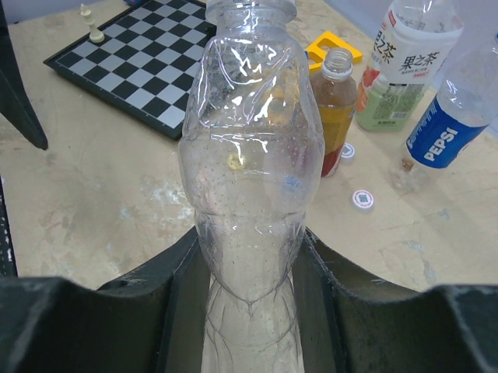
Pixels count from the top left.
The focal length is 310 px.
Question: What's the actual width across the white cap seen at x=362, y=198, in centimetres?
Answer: 3.0 cm

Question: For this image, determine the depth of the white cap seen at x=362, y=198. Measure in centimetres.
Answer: 41.7 cm

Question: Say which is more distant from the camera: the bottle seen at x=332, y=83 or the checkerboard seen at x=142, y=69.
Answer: the checkerboard

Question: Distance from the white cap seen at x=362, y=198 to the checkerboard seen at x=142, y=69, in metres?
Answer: 0.425 m

